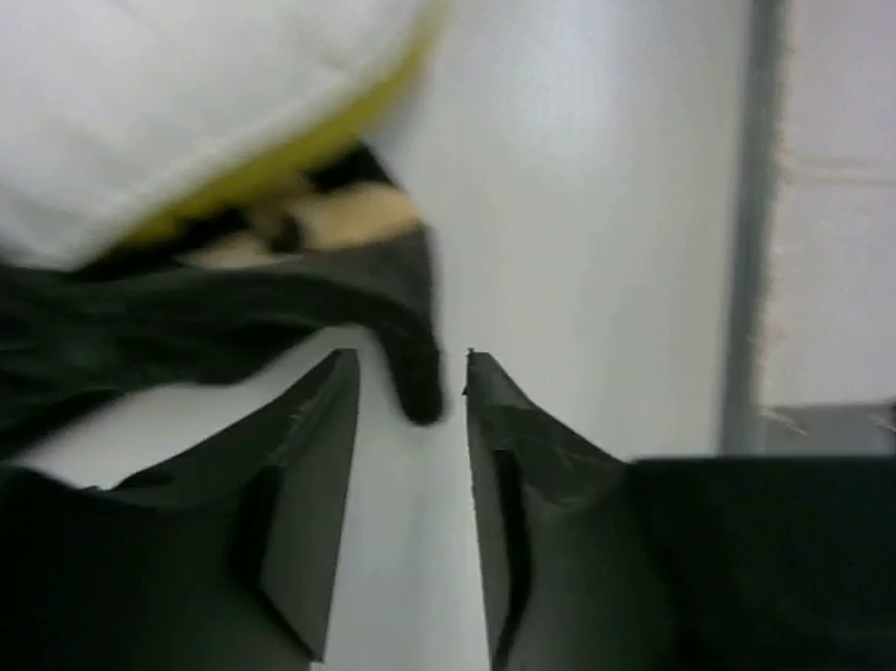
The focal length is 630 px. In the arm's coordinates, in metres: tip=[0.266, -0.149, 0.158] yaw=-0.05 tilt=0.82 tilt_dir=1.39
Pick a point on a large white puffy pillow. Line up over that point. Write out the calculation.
Large white puffy pillow: pixel (113, 47)
Where the gripper would land: (390, 323)
Gap right in the picture ≈ -0.084 m
Gap up in the picture ≈ 0.089 m
Picture right, in the arm's axes = (cos(yaw), sin(yaw)) = (cos(-0.05), sin(-0.05)) = (0.999, -0.050)
Picture up, in the arm's axes = (-sin(yaw), cos(yaw)) = (0.050, 0.999)
Move = gap right × picture right + gap up × picture up = -0.084 × (0.999, -0.050) + 0.089 × (0.050, 0.999) = (-0.079, 0.093) m
Target = tip + move = (0.266, -0.149) + (-0.079, 0.093) = (0.187, -0.056) m
Length of the move = √((-0.079)² + 0.093²) = 0.122 m
Lined up already (within 0.02 m)? 0.122 ≥ 0.02, so no
